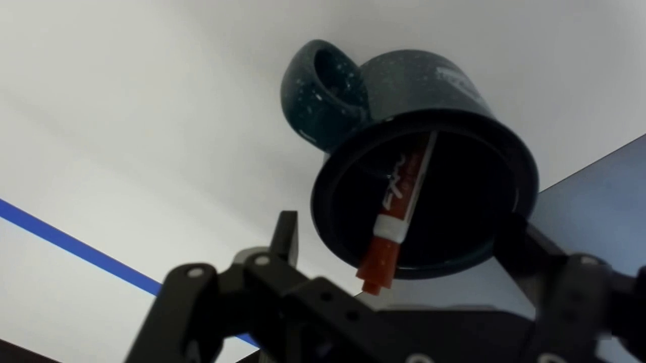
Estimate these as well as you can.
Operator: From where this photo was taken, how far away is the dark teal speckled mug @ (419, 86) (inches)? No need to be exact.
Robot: 7
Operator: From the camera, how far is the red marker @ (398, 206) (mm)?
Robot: 196
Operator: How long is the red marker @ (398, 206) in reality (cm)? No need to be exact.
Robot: 8
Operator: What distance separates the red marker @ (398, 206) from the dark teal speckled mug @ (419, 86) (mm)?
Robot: 62
